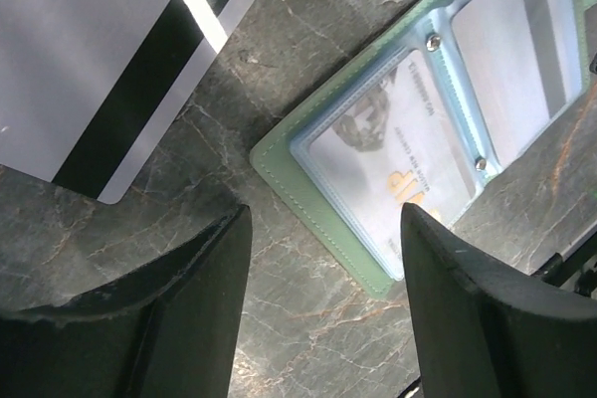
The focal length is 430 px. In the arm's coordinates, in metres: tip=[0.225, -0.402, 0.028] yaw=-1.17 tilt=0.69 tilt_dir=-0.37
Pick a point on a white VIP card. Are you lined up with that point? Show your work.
White VIP card: pixel (380, 156)
Going straight down, the gripper lands at: (310, 201)
Offset right in the image ≈ 0.027 m
Offset up in the image ≈ 0.015 m
Image right, in the arm's axes = (cos(yaw), sin(yaw)) = (cos(-1.17), sin(-1.17)) = (0.390, -0.921)
Image up, in the arm's axes = (-sin(yaw), cos(yaw)) = (0.921, 0.390)
Move = offset right × image right + offset up × image up = 0.027 × (0.390, -0.921) + 0.015 × (0.921, 0.390) = (0.024, -0.019) m
Goal = tip + move = (0.225, -0.402) + (0.024, -0.019) = (0.249, -0.421) m
Distance to move = √(0.024² + (-0.019)²) = 0.031 m
Lined up (within 0.02 m)? 0.031 ≥ 0.02, so no
